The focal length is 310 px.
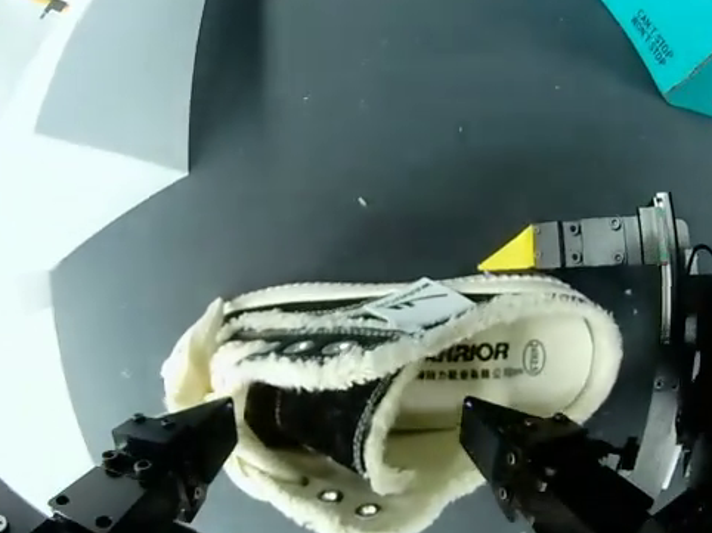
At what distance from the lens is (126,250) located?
247mm

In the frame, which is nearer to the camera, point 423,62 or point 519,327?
point 519,327

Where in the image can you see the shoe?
(383, 405)

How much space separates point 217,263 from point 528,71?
256 millimetres

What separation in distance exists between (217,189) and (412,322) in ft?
0.586

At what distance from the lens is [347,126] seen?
0.186m

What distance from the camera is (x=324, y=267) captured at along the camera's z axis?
0.189m

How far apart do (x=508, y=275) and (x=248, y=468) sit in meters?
0.151

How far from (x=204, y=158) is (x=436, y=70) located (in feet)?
0.600

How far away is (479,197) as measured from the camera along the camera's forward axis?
0.165 meters

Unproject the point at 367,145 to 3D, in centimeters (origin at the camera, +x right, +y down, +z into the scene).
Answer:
(0.7, -7.5, 18.3)

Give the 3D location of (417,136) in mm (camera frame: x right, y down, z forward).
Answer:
(37, -79, 175)

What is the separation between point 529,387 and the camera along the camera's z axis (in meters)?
0.129

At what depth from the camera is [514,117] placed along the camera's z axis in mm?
158

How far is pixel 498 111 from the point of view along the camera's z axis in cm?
16.0

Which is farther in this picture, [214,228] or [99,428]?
[99,428]

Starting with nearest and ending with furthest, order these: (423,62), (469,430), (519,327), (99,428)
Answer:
1. (469,430)
2. (519,327)
3. (423,62)
4. (99,428)

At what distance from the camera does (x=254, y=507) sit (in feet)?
0.674
